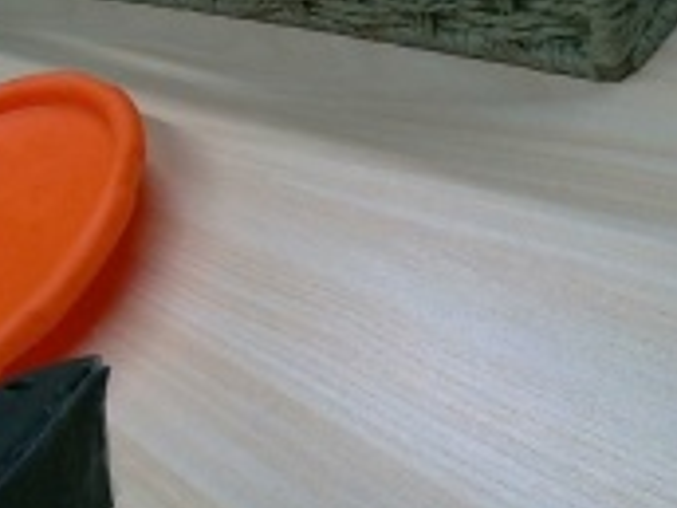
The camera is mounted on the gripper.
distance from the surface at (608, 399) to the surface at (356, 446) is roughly 2.0in
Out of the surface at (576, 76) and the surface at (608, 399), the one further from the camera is the surface at (576, 76).
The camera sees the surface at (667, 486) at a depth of 5.6in.
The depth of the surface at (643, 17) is 8.4in.
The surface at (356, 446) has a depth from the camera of 6.7in.
